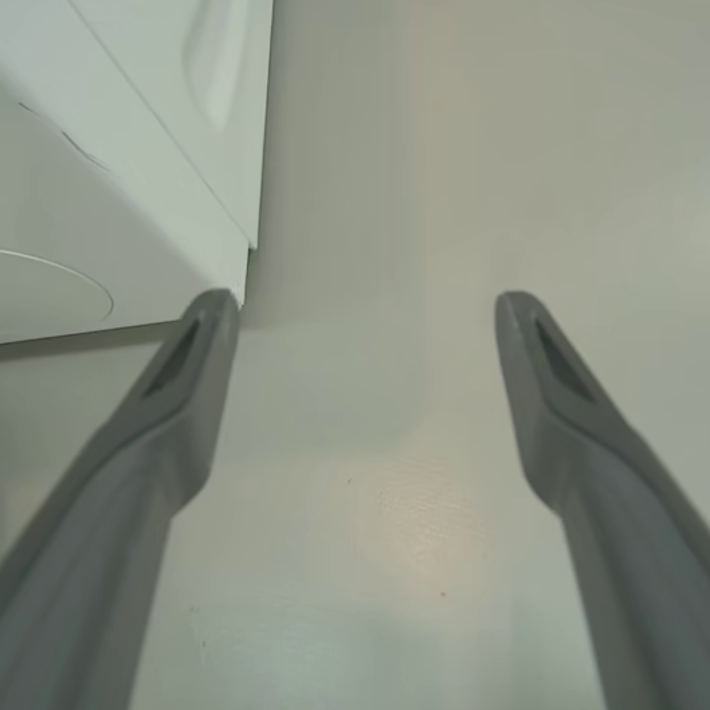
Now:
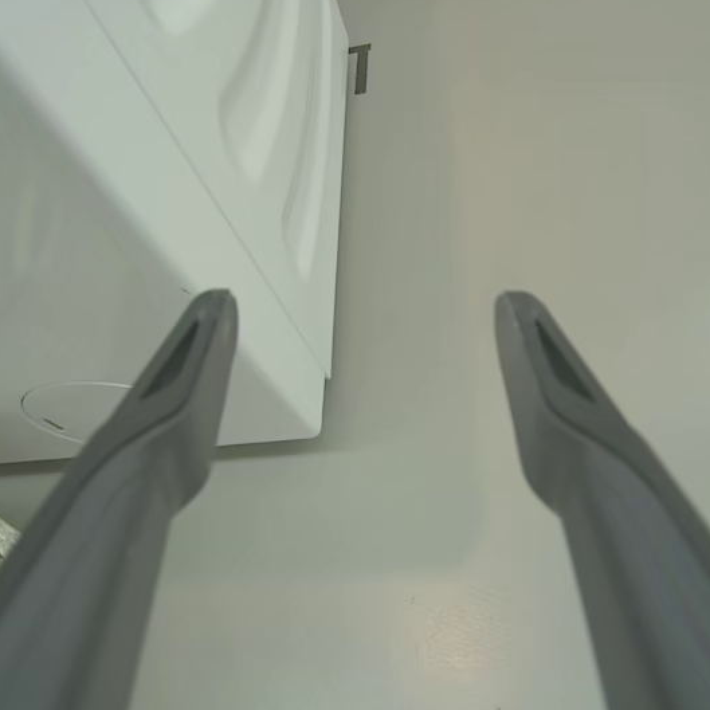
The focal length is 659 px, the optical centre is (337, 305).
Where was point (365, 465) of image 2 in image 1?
[299, 342]
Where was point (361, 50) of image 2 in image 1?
out of view
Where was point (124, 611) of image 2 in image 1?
on the gripper
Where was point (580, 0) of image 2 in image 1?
out of view
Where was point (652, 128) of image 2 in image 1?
out of view
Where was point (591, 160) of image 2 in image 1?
out of view
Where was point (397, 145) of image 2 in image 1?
out of view
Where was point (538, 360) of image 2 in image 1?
on the gripper
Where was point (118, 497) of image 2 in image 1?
on the gripper
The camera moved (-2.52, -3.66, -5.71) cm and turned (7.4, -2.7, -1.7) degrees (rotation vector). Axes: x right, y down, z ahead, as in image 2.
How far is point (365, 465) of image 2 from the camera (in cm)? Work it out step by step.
Same point in image 1: (299, 342)
Lens distortion: small
With the camera's turn undone = (299, 342) rotated by (-7.4, 2.7, 1.7) degrees = (327, 428)
Disparity in x = 327 - 365 = -38 px
Pixels from centre = 327 - 337 = -10 px
Depth = (focal length · move right - pixels from centre · move ahead) / disparity = (659 · (-2.52) - (-10) · (-5.71)) / (-38) = (-1660.68 - 57.1) / (-38) = -1717.78 / (-38) = 45.2 cm
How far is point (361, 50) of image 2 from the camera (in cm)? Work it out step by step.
Same point in image 1: out of view, so can't triangulate
Estimated depth ≈ 78.4 cm
